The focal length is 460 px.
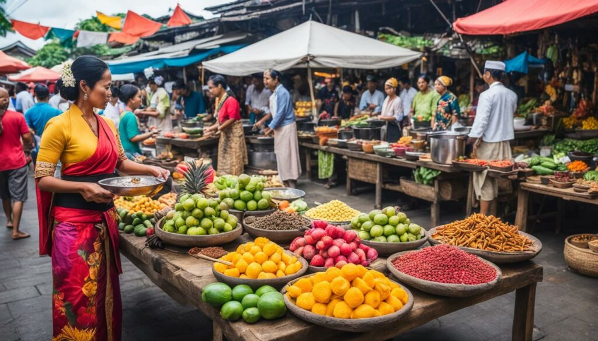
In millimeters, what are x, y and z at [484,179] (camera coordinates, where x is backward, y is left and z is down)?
(-5551, -2244, 106)

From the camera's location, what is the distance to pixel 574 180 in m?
5.16

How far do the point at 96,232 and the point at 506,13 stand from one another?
21.2 ft

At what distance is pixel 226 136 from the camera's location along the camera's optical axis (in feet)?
25.8

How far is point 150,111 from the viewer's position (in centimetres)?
929

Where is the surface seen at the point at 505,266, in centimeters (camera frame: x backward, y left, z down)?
(-276, -124, 58)

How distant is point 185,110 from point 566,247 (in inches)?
348

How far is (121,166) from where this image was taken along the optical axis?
3.20 meters

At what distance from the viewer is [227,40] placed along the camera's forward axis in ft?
39.8

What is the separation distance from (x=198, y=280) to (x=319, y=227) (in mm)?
800

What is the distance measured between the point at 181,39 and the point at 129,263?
43.8 feet

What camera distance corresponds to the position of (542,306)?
394 centimetres

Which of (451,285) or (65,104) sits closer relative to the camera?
(451,285)

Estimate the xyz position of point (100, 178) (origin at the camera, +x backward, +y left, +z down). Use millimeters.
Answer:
(-2803, 1215, 46)

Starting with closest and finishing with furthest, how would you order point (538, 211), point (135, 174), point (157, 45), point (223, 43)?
1. point (135, 174)
2. point (538, 211)
3. point (223, 43)
4. point (157, 45)

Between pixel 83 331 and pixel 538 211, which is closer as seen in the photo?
pixel 83 331

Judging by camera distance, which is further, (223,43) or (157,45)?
(157,45)

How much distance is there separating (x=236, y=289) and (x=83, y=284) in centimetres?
114

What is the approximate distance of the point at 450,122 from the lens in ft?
23.4

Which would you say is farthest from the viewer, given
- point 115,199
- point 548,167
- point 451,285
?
point 548,167

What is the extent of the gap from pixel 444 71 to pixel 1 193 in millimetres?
9532

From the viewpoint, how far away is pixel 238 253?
8.18 feet

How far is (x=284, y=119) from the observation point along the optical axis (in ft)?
26.6
